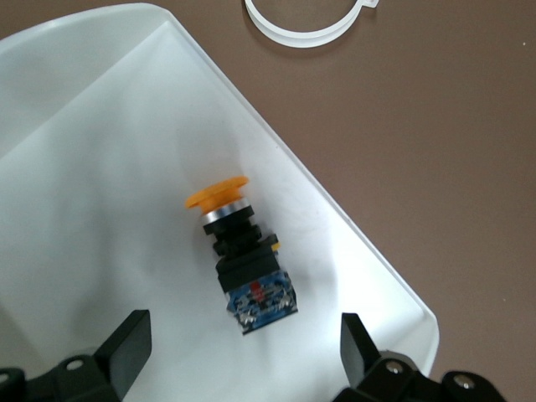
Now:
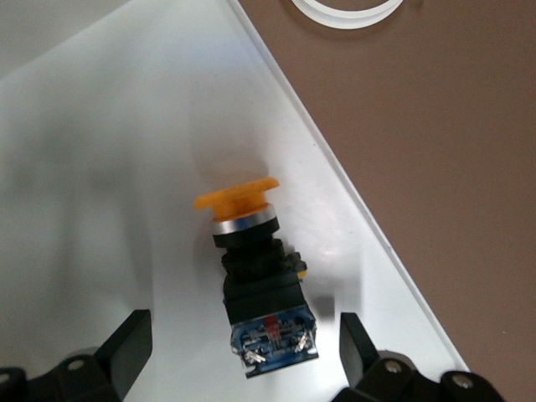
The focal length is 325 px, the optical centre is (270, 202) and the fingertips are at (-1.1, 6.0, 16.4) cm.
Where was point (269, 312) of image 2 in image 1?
[253, 279]
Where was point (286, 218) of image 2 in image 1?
[262, 207]
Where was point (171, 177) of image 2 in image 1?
[167, 189]
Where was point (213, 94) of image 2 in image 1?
[192, 120]
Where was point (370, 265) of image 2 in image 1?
[336, 237]
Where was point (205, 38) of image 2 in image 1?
[180, 79]
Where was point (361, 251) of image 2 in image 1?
[327, 227]
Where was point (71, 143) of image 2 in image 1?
[85, 179]
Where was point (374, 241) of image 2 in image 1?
[337, 217]
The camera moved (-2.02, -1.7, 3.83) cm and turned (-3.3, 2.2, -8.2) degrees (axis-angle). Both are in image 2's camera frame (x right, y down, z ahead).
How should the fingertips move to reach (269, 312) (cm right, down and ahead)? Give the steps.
Match in image 1: (253, 279)
Lens distortion: small
With the camera's turn undone = (253, 279) rotated by (3.3, -2.2, 8.2) degrees = (231, 256)
Parallax in y = 256 - 312 = -56 px
Pixels from centre = 256 - 202 = 54 px
Depth = (focal length · move down - pixels from centre · move ahead) / parallax = (325 · (-1.7) - 54 · 3.83) / (-56) = (-552.5 - 206.82) / (-56) = -759.32 / (-56) = 13.6 cm
Right of the camera = (x - centre x) · depth / focal length = (269 - 270) · 13.6 / 325 = 0.0 cm
Down from the camera = (y - centre y) · depth / focal length = (312 - 202) · 13.6 / 325 = 4.6 cm
Offset = (right, down, depth) - fingertips = (0.0, 4.6, 13.6) - (-1.1, 6.0, 16.4) = (1.1, -1.4, -2.8) cm
Between the fingers? maybe
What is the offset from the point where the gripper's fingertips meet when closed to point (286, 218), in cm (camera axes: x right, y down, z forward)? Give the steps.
Match in image 1: (262, 207)
Lens distortion: small
With the camera's turn undone = (262, 207) rotated by (3.3, -2.2, 8.2) degrees = (250, 186)
Parallax in x = 250 - 286 = -36 px
Pixels from centre = 250 - 270 = -20 px
Depth = (focal length · move right - pixels from centre · move ahead) / parallax = (325 · (-2.02) - (-20) · 3.83) / (-36) = (-656.5 - (-76.6)) / (-36) = -579.9 / (-36) = 16.1 cm
Right of the camera = (x - centre x) · depth / focal length = (286 - 270) · 16.1 / 325 = 0.8 cm
Down from the camera = (y - centre y) · depth / focal length = (218 - 202) · 16.1 / 325 = 0.8 cm
Offset = (right, down, depth) - fingertips = (0.8, 0.8, 16.1) - (-1.1, 6.0, 16.4) = (1.9, -5.2, -0.3) cm
Between the fingers? no
